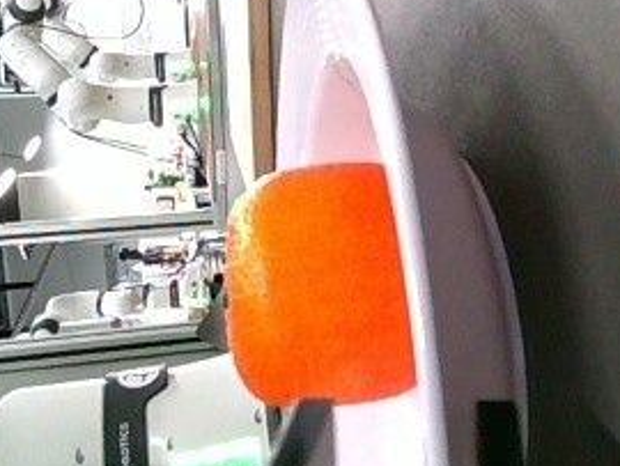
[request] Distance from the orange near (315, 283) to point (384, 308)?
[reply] About 18 mm apart.
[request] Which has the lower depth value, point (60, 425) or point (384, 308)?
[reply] Point (384, 308) is closer.
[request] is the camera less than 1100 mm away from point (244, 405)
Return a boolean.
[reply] True
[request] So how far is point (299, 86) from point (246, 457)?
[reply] Best guess: 578 mm.
